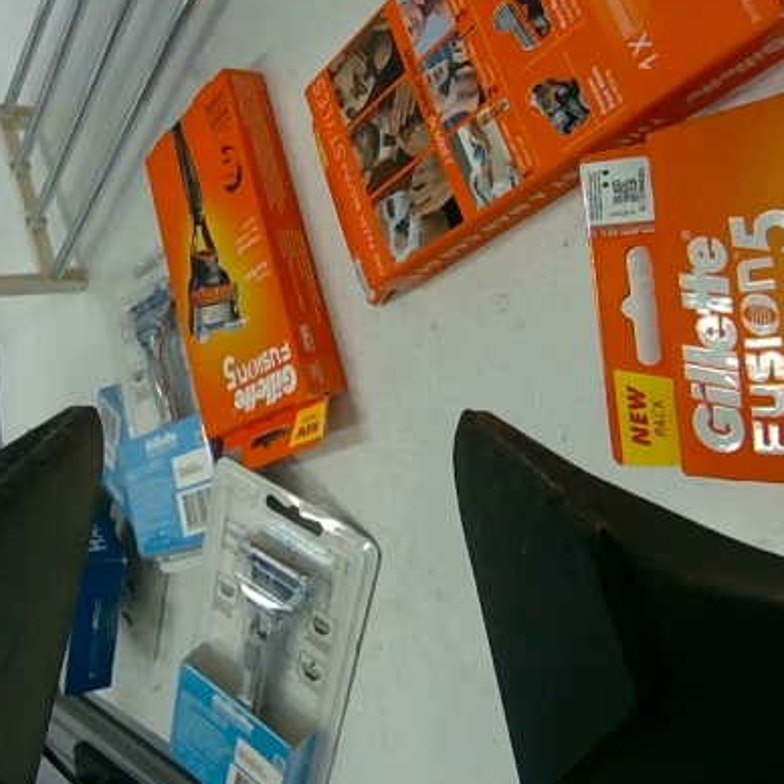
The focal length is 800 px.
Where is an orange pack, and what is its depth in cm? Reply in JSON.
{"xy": [253, 312], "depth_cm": 39.9}
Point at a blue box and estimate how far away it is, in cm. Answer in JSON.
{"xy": [91, 645], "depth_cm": 53.9}
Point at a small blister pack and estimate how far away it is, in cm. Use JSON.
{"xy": [289, 572], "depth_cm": 38.9}
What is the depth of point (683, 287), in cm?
22.4
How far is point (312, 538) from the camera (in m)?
0.390
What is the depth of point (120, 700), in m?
0.631
